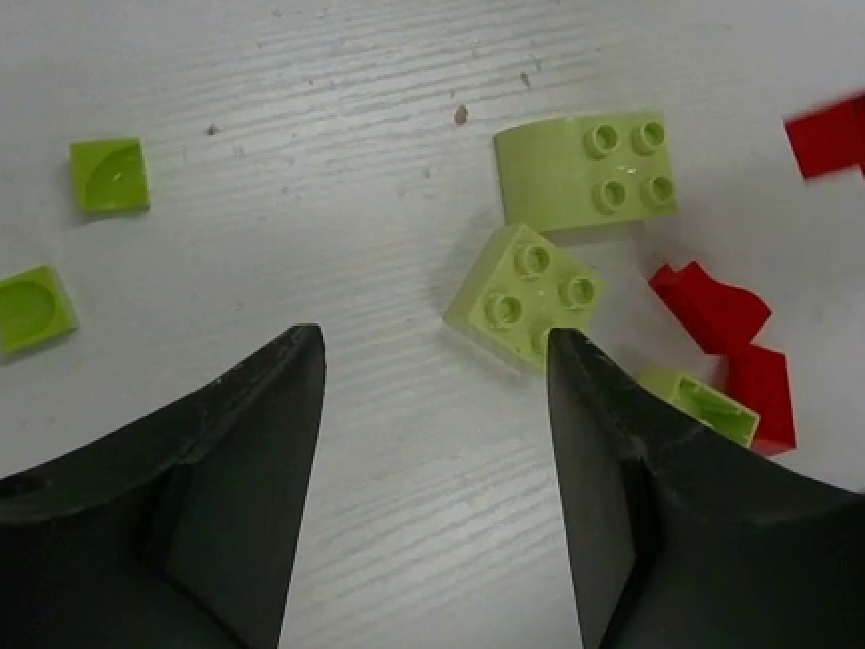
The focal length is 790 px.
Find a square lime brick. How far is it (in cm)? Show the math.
Pixel: (107, 167)
Opposite edges: (109, 139), (109, 211)
Span in the image = 211 - 139 = 72 px
Actual span: about 1.7 cm
Distance = focal length * actual span / span in the image = 790 * 1.7 / 72 = 18.7 cm
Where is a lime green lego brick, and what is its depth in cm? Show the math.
Pixel: (27, 306)
Opposite edges: (15, 276), (41, 342)
Span in the image = sqrt((41 - 15)^2 + (342 - 276)^2) = 71 px
Actual span: about 1.7 cm
Distance = focal length * actual span / span in the image = 790 * 1.7 / 71 = 18.9 cm
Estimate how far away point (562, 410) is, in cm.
13.2
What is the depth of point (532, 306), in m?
0.214
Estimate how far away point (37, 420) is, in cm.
18.7
